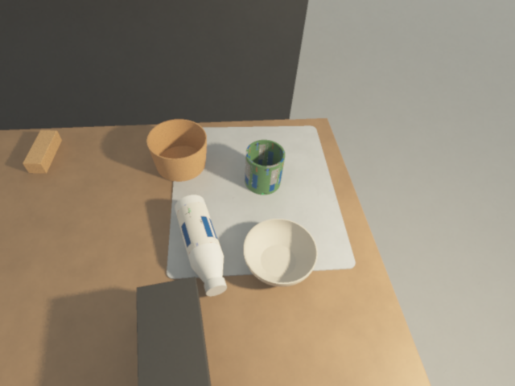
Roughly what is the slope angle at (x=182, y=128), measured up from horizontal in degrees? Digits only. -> 85
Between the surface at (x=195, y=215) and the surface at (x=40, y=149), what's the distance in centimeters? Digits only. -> 33.9
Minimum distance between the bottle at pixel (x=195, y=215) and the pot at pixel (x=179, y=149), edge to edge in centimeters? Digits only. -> 7.0
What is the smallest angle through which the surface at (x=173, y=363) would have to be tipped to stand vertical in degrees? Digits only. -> 90
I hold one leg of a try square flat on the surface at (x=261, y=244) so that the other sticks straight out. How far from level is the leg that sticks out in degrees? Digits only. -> 57
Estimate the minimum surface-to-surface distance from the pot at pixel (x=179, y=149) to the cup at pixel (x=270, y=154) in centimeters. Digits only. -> 7.5
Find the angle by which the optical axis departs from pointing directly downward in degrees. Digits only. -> 39
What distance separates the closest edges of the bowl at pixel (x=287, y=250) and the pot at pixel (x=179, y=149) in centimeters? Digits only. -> 16.5
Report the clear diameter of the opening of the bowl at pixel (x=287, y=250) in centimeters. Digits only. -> 10.8
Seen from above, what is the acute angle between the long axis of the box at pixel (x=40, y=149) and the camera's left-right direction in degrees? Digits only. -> 88
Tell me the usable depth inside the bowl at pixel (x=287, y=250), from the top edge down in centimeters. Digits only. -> 3.6
